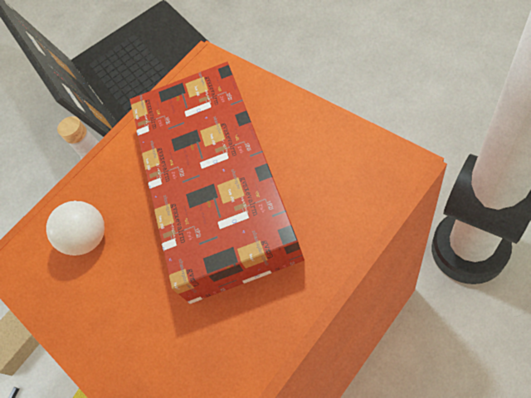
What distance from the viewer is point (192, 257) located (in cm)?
32.8

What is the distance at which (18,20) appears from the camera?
2.654ft

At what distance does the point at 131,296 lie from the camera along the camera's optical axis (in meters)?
0.365

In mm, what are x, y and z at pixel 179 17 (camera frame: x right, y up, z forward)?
(-177, 374, 985)

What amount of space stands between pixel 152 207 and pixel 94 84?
637 millimetres

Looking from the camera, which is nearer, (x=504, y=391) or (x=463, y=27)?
(x=504, y=391)

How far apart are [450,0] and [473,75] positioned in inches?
7.24

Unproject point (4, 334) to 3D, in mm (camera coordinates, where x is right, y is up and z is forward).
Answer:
(-384, -199, 701)

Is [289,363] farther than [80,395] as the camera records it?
No

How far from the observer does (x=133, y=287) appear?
0.368 metres

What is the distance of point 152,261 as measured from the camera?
1.233 ft

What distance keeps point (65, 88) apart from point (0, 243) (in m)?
0.362

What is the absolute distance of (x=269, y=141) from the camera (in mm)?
408

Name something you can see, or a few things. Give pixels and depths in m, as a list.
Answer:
- box (211, 186): 0.352 m

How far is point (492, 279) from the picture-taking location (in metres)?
0.626

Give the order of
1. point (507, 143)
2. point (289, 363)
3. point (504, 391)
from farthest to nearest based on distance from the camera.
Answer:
point (504, 391) > point (507, 143) > point (289, 363)

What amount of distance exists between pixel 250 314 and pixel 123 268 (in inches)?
4.44

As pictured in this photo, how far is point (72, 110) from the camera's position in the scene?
2.136 feet
